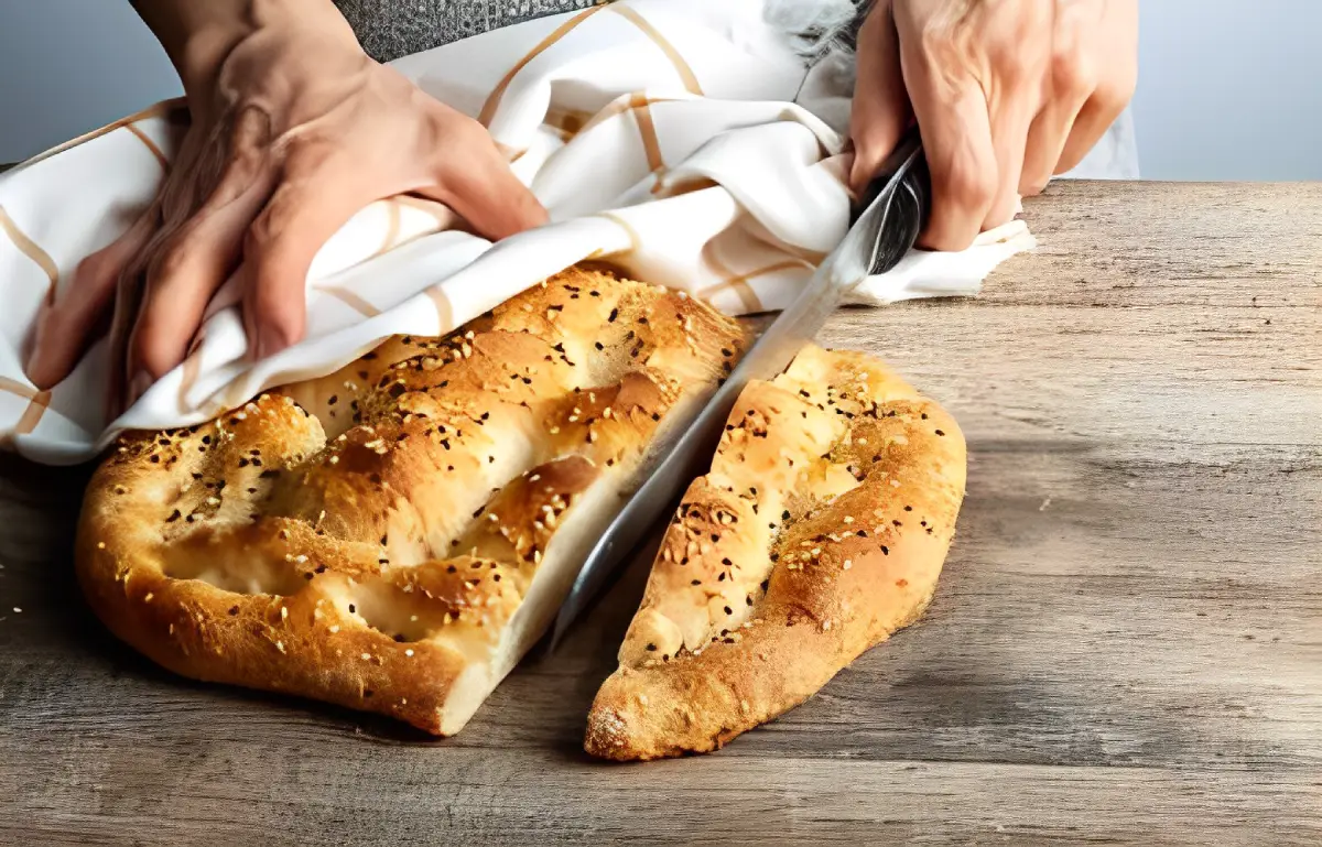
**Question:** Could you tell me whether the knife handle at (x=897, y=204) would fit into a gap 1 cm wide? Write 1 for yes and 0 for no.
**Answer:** 0

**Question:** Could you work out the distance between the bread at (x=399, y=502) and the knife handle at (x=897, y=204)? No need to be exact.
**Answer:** 22 cm.

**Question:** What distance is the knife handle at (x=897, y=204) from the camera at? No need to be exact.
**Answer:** 65 cm.

